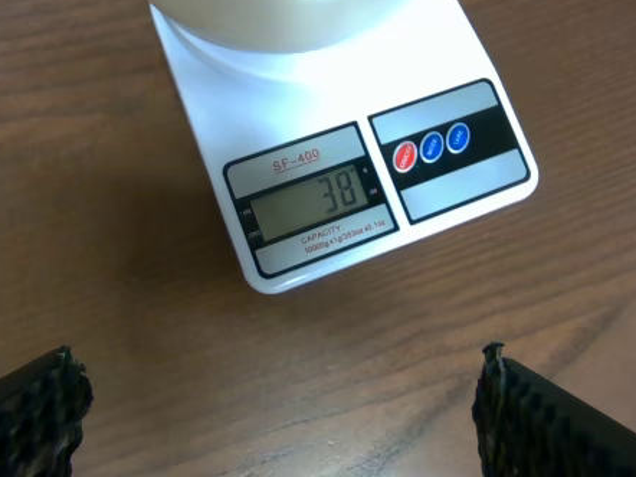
Prompt: Fingertips: closer than 6 centimeters to the scale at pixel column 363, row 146? Return a boolean.
Response: false

